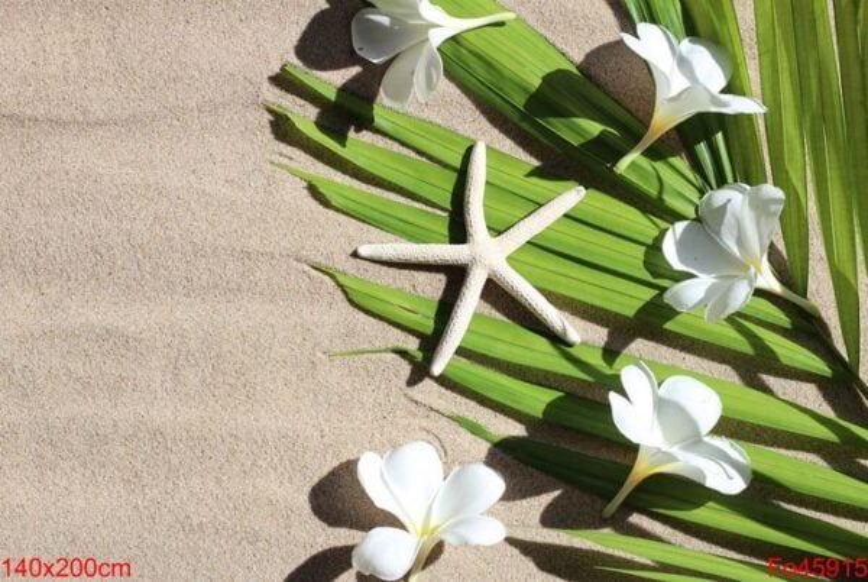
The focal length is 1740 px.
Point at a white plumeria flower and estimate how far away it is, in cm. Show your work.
Pixel: (674, 433)
Edges: (621, 382), (742, 490)
Apparent size = √((742 - 621)² + (490 - 382)²) = 162 px
True size ≈ 7.6 cm
Depth = focal length × true size / apparent size = 1740 × 7.6 / 162 = 81.6 cm
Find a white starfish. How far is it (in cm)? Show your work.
Pixel: (483, 261)
Edges: (431, 362), (582, 188)
Apparent size = √((582 - 431)² + (362 - 188)²) = 230 px
True size ≈ 11.1 cm
Depth = focal length × true size / apparent size = 1740 × 11.1 / 230 = 84.0 cm
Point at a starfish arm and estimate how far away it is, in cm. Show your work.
Pixel: (415, 254)
Edges: (356, 251), (467, 255)
Apparent size = √((467 - 356)² + (255 - 251)²) = 111 px
True size ≈ 5.4 cm
Depth = focal length × true size / apparent size = 1740 × 5.4 / 111 = 84.6 cm
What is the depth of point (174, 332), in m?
0.847
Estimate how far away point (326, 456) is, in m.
0.846
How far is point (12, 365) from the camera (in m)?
0.840
